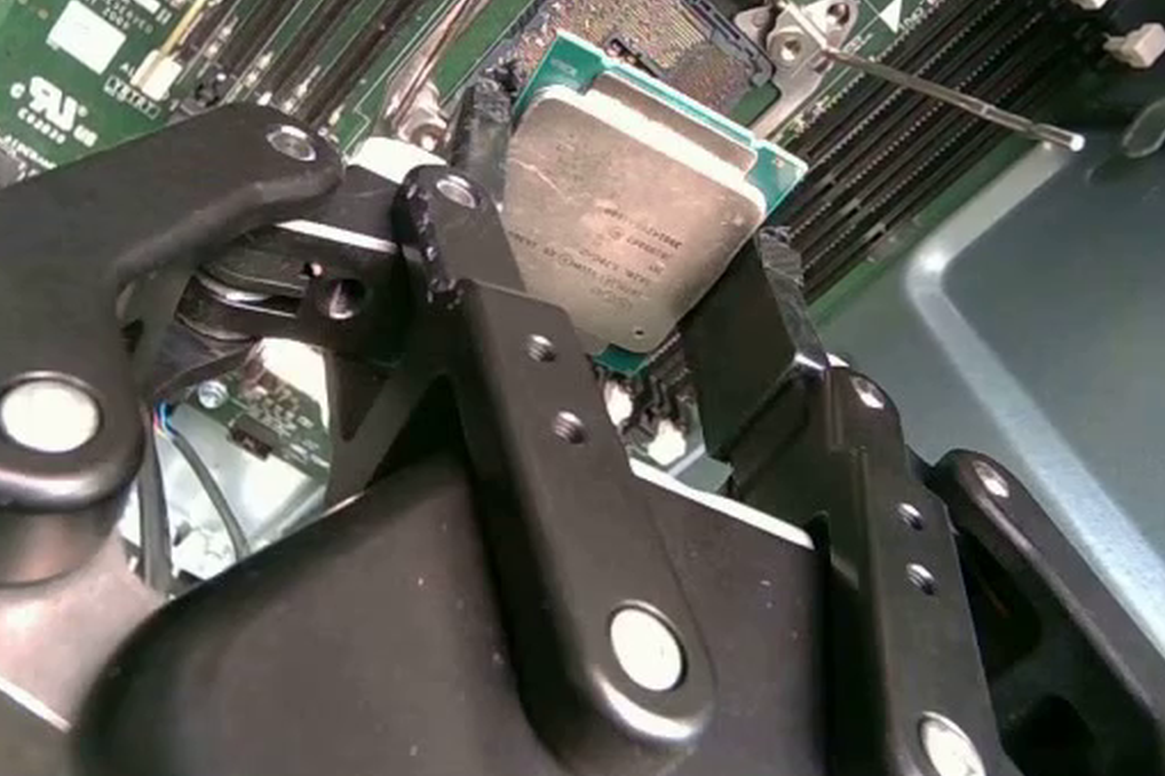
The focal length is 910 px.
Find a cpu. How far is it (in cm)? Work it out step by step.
Position in the image: (637, 227)
Edges: (511, 133), (723, 268)
Size in the image = √((723 − 511)² + (268 − 133)²) = 251 px
Actual size ≈ 4.0 cm
Distance from the camera = focal length × actual size / size in the image = 910 × 4.0 / 251 = 14.5 cm
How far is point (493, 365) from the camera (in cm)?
8.5
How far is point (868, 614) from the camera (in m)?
0.081
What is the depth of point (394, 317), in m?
0.114
